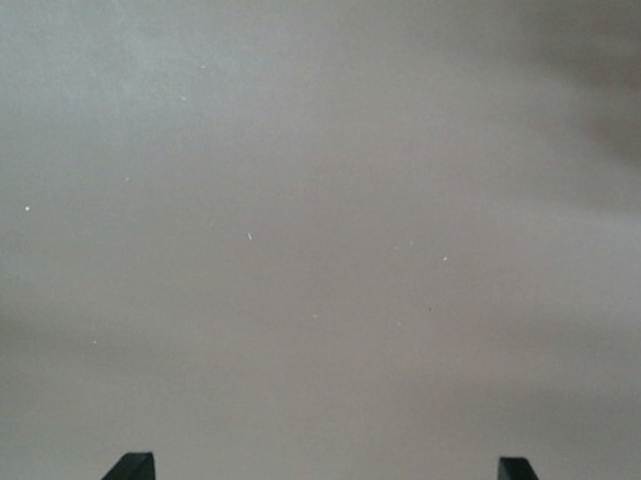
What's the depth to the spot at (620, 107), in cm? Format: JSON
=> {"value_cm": 51.7}
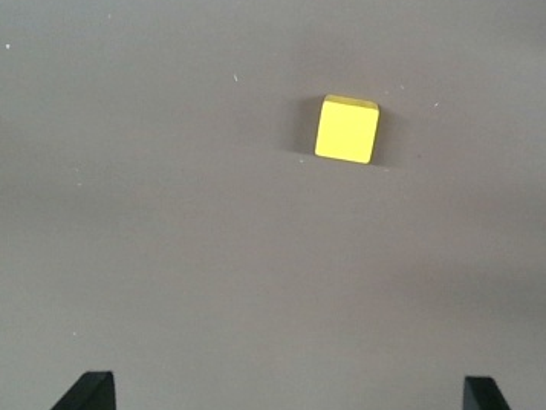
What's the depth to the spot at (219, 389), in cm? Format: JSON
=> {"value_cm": 66.7}
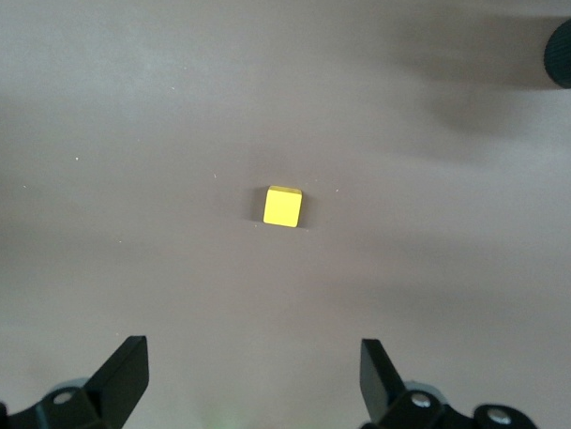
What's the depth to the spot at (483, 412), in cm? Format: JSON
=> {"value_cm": 9.9}
